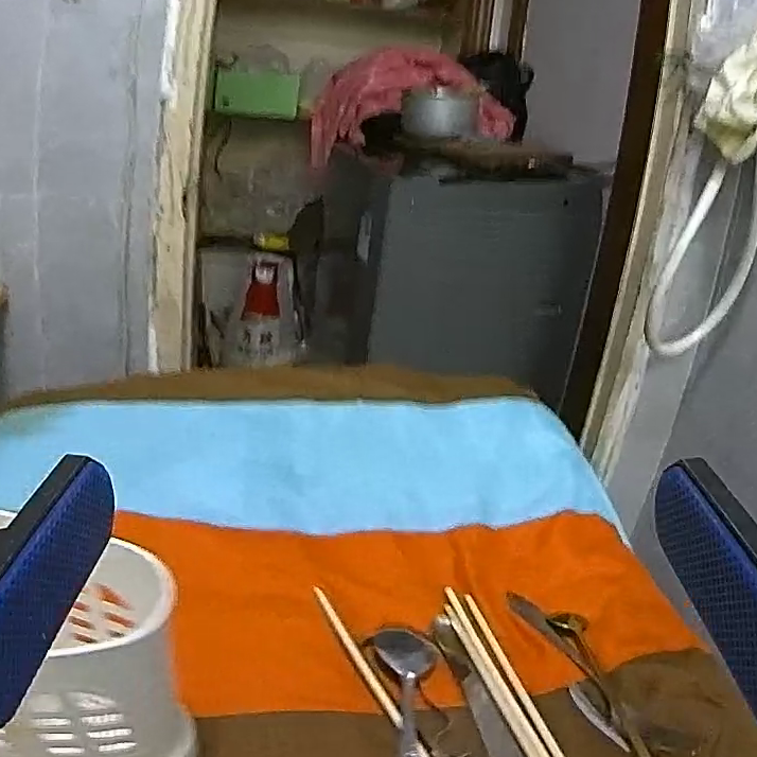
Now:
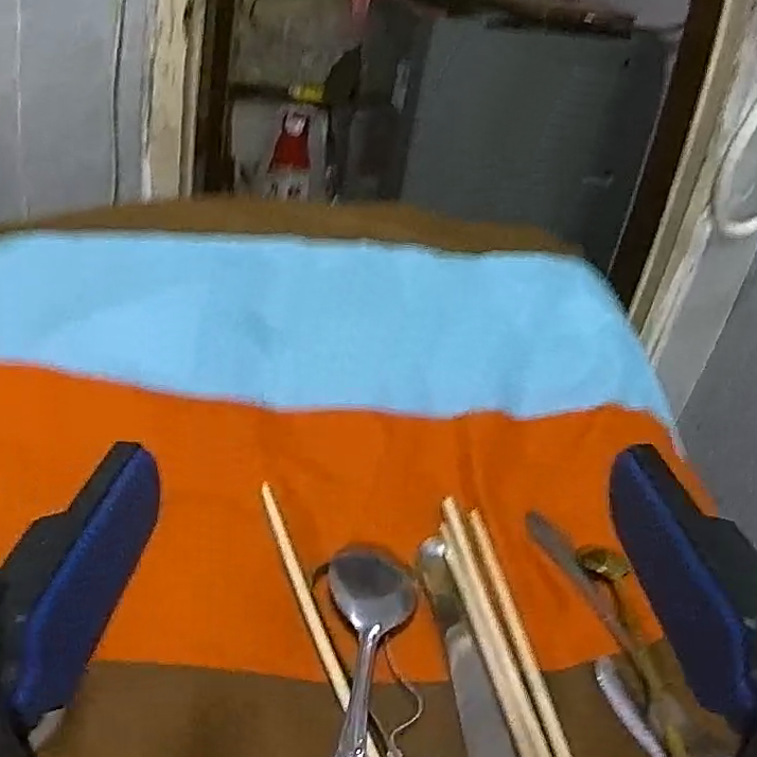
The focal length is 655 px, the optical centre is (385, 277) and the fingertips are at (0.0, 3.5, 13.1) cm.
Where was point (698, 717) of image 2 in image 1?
[649, 715]
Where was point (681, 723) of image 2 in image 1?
[633, 720]
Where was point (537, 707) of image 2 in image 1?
[529, 717]
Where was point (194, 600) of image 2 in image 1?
[280, 668]
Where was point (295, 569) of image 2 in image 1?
[349, 642]
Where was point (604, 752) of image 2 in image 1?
[581, 742]
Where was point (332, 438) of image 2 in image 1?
[359, 552]
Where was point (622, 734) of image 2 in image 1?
[593, 730]
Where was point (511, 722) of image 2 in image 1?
[513, 727]
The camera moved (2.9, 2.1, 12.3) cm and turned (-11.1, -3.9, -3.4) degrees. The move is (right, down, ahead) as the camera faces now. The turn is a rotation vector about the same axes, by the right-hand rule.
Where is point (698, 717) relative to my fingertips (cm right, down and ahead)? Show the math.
In image 1: (649, 715)
Lens distortion: too large to triangulate
Depth ~ 19.7 cm
Right of the camera ~ 12.6 cm
Down from the camera ~ 17.8 cm
From the fingertips = (right, down, depth) - fingertips = (12.6, 17.8, 19.7) - (0.0, 3.5, 13.1) = (12.6, 14.3, 6.6) cm
Would the fingertips close on that exact spot? no
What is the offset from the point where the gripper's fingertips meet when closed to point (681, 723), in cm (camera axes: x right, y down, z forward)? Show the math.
In image 1: (633, 720)
Lens distortion: too large to triangulate
Depth ~ 19.5 cm
Right of the camera ~ 11.7 cm
Down from the camera ~ 17.7 cm
From the fingertips = (right, down, depth) - fingertips = (11.7, 17.7, 19.5) - (0.0, 3.5, 13.1) = (11.7, 14.2, 6.4) cm
Would the fingertips close on that exact spot? no
